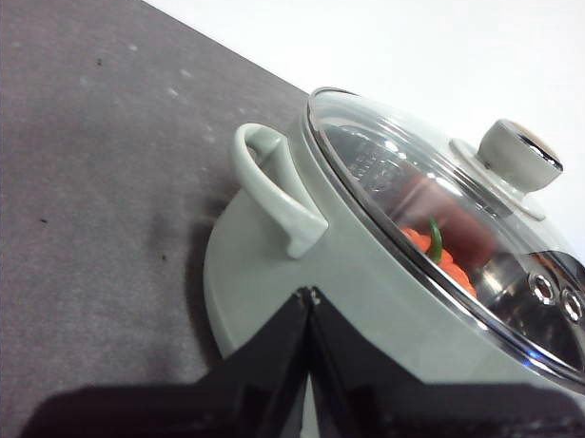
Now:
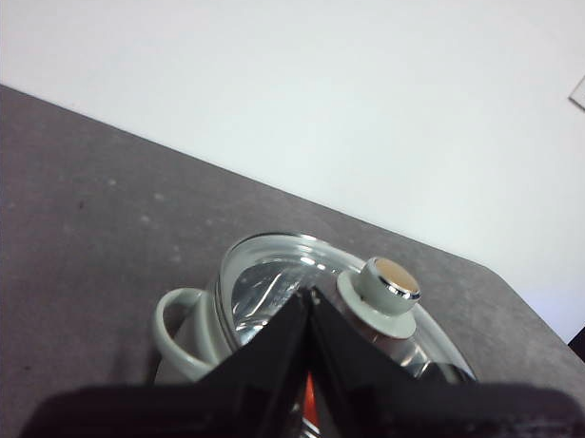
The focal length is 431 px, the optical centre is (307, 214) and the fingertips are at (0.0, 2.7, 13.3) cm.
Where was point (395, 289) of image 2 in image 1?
[539, 150]
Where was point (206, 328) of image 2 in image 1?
[296, 173]
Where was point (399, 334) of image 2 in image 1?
[530, 210]
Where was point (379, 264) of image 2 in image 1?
[514, 123]
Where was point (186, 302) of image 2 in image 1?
[264, 145]
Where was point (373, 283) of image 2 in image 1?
[509, 142]
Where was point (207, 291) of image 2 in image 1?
[289, 137]
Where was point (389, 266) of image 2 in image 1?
[521, 129]
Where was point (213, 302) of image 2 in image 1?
[304, 143]
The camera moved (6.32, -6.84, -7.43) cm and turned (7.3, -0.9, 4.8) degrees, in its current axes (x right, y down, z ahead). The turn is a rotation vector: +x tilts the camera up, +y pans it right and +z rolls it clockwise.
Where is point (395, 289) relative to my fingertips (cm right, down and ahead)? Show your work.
In image 1: (539, 150)
Lens distortion: small
Without the rotation = (539, 150) rotated by (-7.3, 0.9, -4.8) degrees = (541, 186)
Shift in x = 541 - 395 = 146 px
Pixels from centre = 541 - 307 = 234 px
Depth = (focal length × move right - pixels from centre × move ahead) / shift = (431 × 6.32 - 234 × (-7.43)) / 146 = (2723.92 - (-1738.62)) / 146 = 4462.54 / 146 = 30.6 cm
Right of the camera = (x - centre x) × depth / focal length = (395 - 307) × 30.6 / 431 = 6.2 cm
Down from the camera = (y - centre y) × depth / focal length = (289 - 214) × 30.6 / 431 = 5.3 cm
Offset = (right, down, depth) - fingertips = (6.2, 5.3, 30.6) - (0.0, 2.7, 13.3) = (6.2, 2.6, 17.3) cm
Between the fingers? no
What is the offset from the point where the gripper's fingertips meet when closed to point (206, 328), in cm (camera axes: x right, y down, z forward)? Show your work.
In image 1: (296, 173)
Lens distortion: small
Without the rotation = (296, 173) rotated by (-7.3, 0.9, -4.8) degrees = (302, 229)
Shift in y = 229 - 328 = -99 px
Pixels from centre = 229 - 214 = 15 px
Depth = (focal length × move down - pixels from centre × move ahead) / shift = (431 × (-6.84) - 15 × (-7.43)) / (-99) = (-2948.04 - (-111.45)) / (-99) = -2836.59 / (-99) = 28.7 cm
Right of the camera = (x - centre x) × depth / focal length = (206 - 307) × 28.7 / 431 = -6.7 cm
Down from the camera = (y - centre y) × depth / focal length = (328 - 214) × 28.7 / 431 = 7.6 cm
Offset = (right, down, depth) - fingertips = (-6.7, 7.6, 28.7) - (0.0, 2.7, 13.3) = (-6.7, 4.9, 15.4) cm
Between the fingers? no
